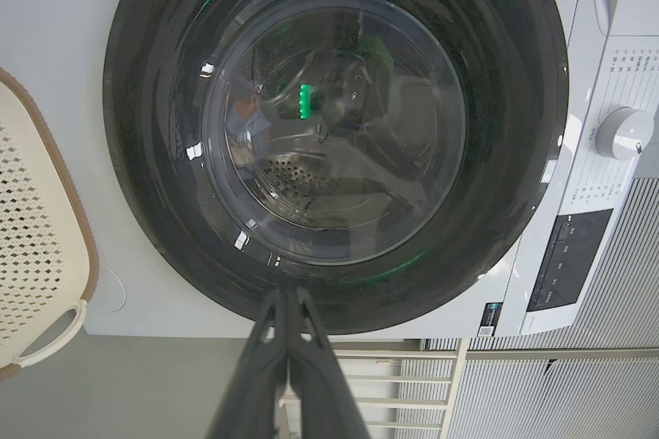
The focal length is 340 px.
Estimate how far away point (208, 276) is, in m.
0.416
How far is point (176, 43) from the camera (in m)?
0.318
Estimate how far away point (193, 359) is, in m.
1.045
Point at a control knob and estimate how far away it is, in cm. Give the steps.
Location: (623, 131)
Opposite edges: (617, 160), (630, 107)
Size in pixels = sqrt((630 - 617)^2 + (160 - 107)^2) = 55 px
Physical size ≈ 5.3 cm
Depth = focal length * physical size / size in pixels = 340 * 5.3 / 55 = 32.8 cm
